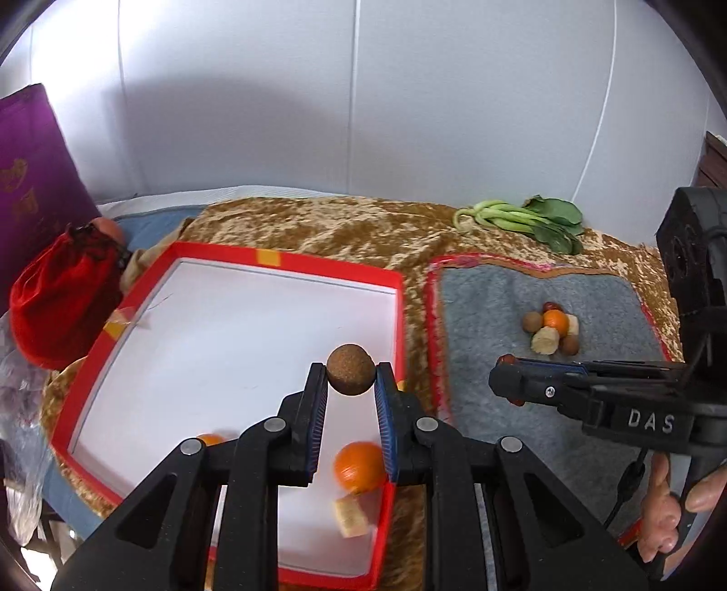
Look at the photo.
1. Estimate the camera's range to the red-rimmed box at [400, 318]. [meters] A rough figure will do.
0.24 m
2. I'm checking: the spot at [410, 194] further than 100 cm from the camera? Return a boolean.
false
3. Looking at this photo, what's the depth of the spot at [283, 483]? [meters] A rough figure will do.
0.07 m
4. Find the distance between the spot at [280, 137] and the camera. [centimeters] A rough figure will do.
35 cm
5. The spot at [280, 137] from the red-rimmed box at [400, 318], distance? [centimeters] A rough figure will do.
31 cm
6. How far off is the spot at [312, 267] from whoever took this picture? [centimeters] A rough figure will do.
28 cm
